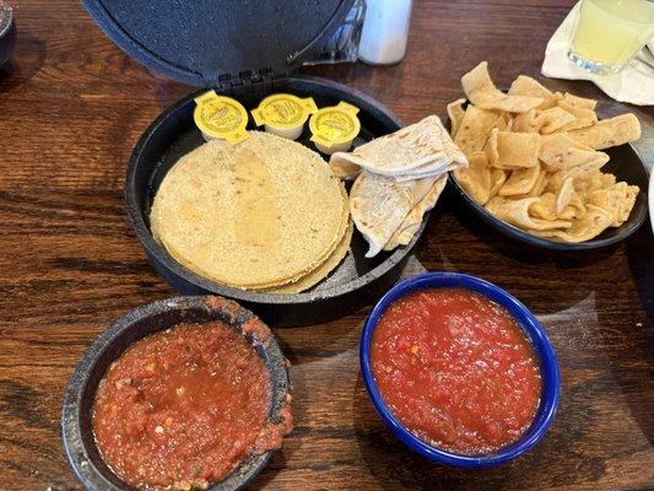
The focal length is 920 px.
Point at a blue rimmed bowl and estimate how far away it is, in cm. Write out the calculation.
Pixel: (522, 322)
Edges: (384, 295), (541, 437)
Size in pixels = √((541 - 384)² + (437 - 295)²) = 212 px
Actual size ≈ 13.2 cm
Depth = focal length · actual size / size in pixels = 920 · 13.2 / 212 = 57.3 cm
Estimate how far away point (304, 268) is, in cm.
63.7
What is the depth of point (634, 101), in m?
0.81
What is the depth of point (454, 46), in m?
0.85
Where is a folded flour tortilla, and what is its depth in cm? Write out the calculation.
Pixel: (403, 154)
Edges: (330, 165), (455, 145)
Size in pixels = √((455 - 330)² + (165 - 145)²) = 127 px
Actual size ≈ 9.1 cm
Depth = focal length · actual size / size in pixels = 920 · 9.1 / 127 = 65.9 cm
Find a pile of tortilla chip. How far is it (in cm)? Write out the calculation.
Pixel: (541, 157)
Edges: (455, 101), (627, 216)
Size in pixels = √((627 - 455)² + (216 - 101)²) = 207 px
Actual size ≈ 15.3 cm
Depth = focal length · actual size / size in pixels = 920 · 15.3 / 207 = 68.0 cm
